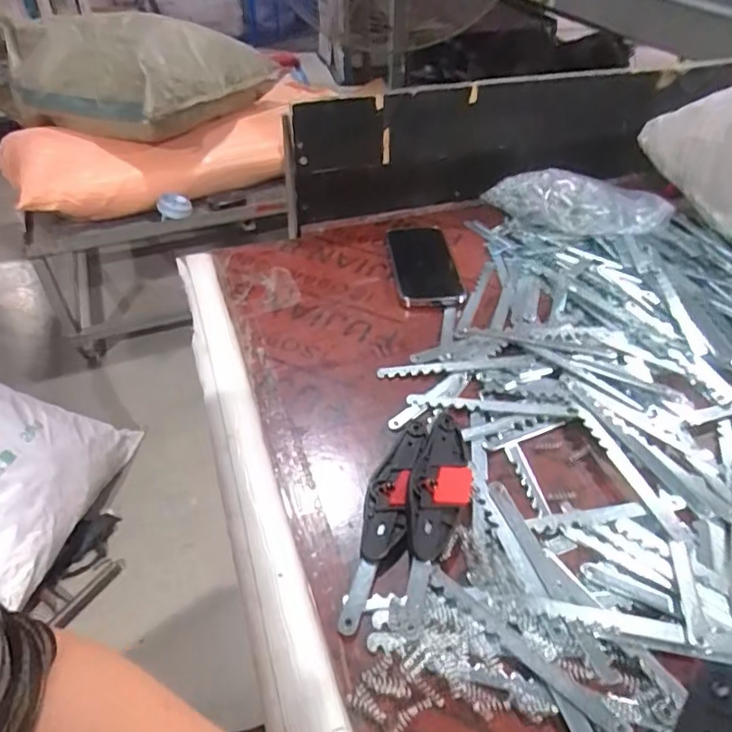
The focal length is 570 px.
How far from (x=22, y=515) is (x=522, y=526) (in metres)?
1.022

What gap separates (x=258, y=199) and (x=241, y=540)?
4.023 feet

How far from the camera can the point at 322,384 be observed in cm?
52.8

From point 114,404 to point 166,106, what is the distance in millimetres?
758

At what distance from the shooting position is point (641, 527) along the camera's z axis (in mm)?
415

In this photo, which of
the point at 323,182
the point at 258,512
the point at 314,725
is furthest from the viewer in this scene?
the point at 323,182

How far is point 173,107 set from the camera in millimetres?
1355

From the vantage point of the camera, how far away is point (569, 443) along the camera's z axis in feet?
1.565

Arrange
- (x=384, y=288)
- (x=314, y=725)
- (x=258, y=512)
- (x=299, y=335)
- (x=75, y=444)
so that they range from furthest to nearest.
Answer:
(x=75, y=444), (x=384, y=288), (x=299, y=335), (x=258, y=512), (x=314, y=725)

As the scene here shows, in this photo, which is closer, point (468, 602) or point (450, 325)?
point (468, 602)

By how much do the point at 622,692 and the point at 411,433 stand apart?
0.732 ft

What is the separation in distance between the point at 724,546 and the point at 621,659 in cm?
12.3

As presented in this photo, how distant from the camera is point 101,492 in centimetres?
124.6

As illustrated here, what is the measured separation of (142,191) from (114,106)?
20.2 cm

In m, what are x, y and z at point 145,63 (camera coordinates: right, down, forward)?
(-0.526, -0.719, 1.353)

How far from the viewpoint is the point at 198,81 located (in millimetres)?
1386

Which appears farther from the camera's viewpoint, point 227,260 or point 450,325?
point 227,260

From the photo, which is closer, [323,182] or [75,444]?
[323,182]

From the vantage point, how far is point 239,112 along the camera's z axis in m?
1.534

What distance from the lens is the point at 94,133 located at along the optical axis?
1440mm

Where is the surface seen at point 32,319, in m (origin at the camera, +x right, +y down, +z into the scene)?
(-1.033, -0.144, 1.759)

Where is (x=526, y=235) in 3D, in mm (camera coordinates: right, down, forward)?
(192, -156, 680)

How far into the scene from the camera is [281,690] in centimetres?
33.6
